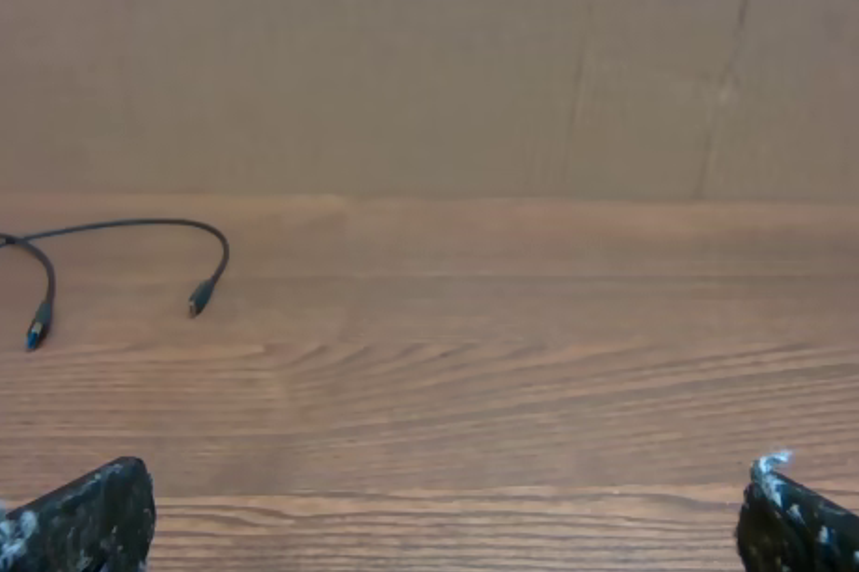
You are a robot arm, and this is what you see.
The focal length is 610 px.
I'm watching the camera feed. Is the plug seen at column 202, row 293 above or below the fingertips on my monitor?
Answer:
above
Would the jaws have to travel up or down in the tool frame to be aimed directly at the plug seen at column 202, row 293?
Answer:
down
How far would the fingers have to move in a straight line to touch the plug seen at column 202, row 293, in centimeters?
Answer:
~38.6cm
